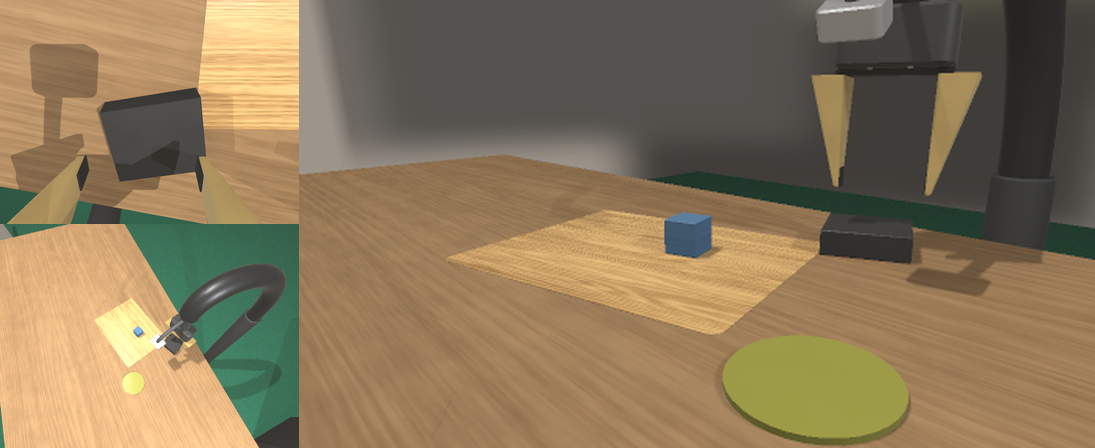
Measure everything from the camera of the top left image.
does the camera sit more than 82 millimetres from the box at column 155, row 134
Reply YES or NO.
YES.
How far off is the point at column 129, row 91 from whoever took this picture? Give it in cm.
Estimated at 20.7 centimetres.
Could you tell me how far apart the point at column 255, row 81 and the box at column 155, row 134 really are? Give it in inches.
Looks like 3.9 inches.
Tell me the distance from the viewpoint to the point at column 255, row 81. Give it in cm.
I'd estimate 20.1 centimetres.
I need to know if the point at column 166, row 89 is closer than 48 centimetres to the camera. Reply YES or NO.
YES.
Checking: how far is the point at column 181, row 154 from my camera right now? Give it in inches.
Somewhere near 8.0 inches.
